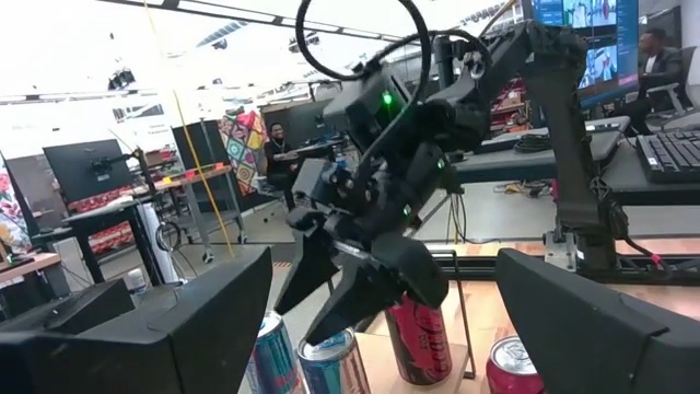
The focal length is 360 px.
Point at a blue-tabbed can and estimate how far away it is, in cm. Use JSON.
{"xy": [331, 359], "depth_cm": 28.9}
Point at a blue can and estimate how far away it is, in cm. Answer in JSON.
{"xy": [273, 375], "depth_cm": 35.2}
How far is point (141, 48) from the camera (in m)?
4.57
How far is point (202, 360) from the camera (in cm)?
6.7
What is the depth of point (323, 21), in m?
4.56
